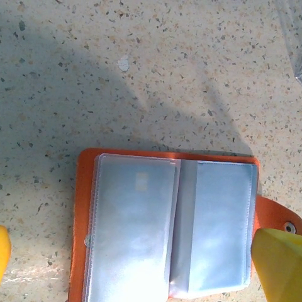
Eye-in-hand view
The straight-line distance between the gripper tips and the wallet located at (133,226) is 54 mm.
